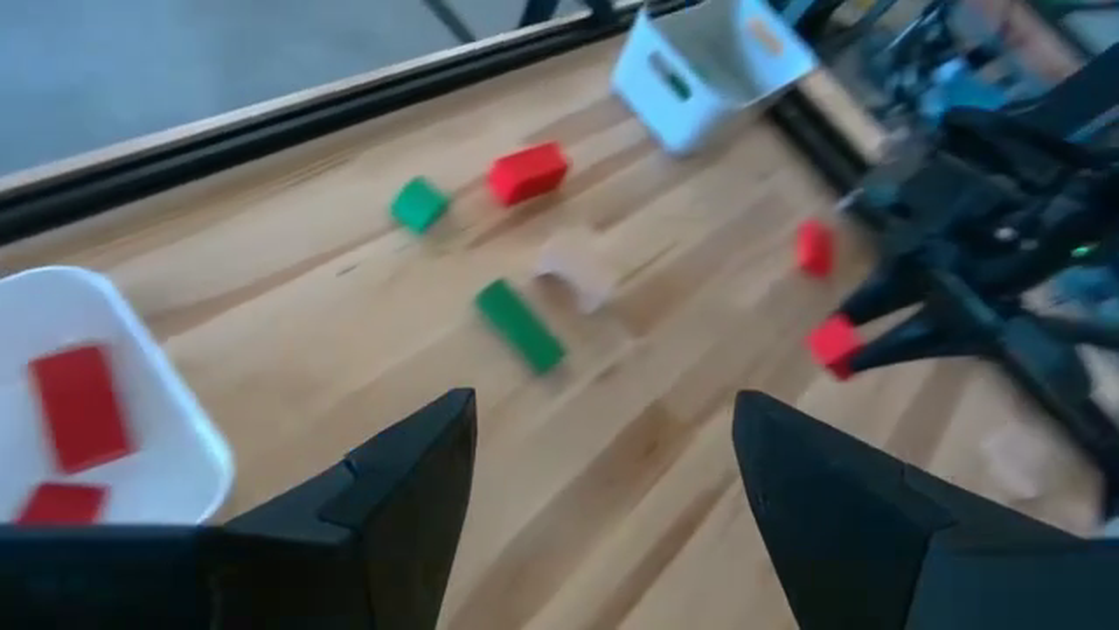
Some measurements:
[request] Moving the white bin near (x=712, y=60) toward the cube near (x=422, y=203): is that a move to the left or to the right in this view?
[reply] left
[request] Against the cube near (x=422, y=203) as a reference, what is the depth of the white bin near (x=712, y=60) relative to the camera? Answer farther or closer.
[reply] farther
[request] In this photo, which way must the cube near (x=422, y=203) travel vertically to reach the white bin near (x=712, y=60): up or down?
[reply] up
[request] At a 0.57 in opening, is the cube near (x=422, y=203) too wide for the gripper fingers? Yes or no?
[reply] yes
